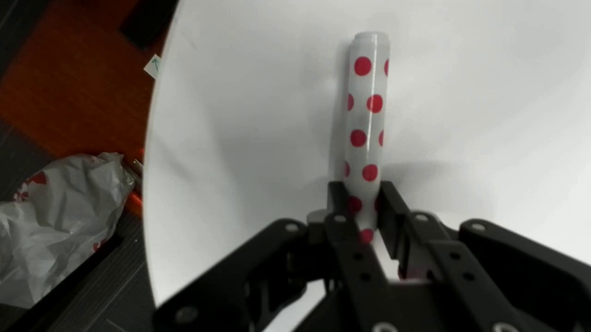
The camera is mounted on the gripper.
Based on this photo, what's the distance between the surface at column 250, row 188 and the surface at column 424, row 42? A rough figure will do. 4 inches
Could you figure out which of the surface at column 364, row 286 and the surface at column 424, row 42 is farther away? the surface at column 424, row 42
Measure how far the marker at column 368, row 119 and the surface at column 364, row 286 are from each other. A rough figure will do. 3 inches
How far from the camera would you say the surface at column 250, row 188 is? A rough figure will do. 7 inches
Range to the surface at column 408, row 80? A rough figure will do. 6 inches
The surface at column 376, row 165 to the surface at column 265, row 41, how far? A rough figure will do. 3 inches
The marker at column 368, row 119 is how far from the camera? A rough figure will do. 6 inches
